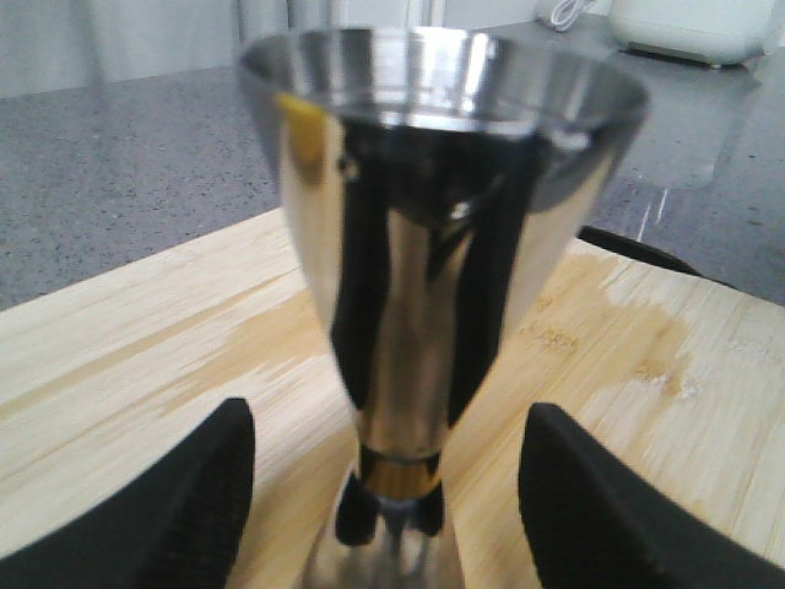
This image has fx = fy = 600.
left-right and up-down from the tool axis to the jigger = 0.00 m right, 0.06 m up.
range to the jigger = 0.06 m.
